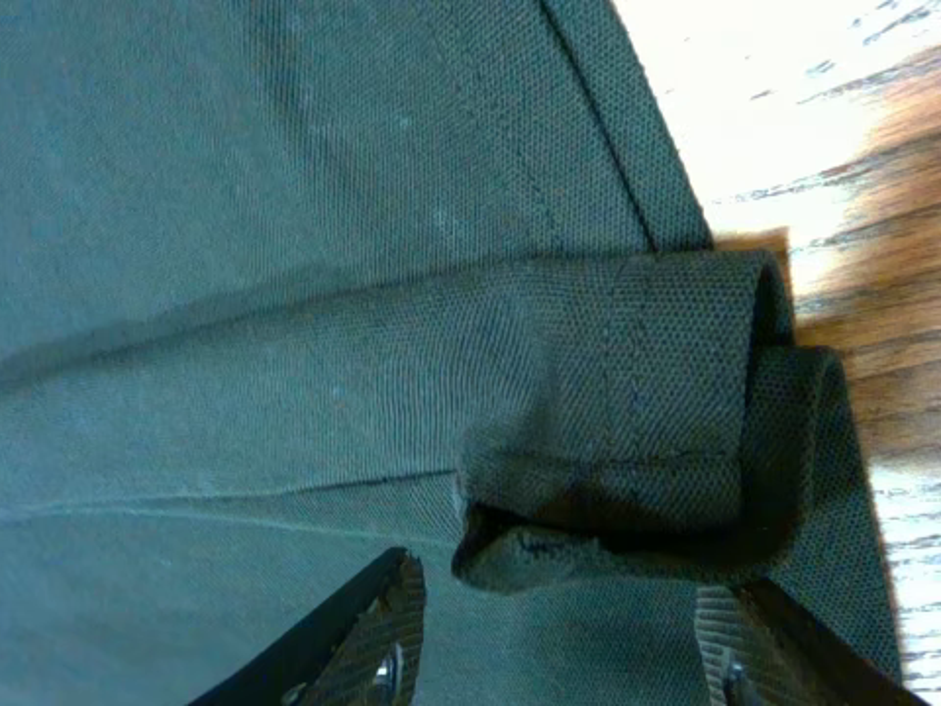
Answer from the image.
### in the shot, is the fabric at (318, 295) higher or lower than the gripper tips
higher

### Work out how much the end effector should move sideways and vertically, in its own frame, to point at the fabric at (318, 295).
50 millimetres left; 27 millimetres up

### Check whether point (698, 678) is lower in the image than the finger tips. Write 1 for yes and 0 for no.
1

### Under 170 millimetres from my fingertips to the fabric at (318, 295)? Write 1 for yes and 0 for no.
1

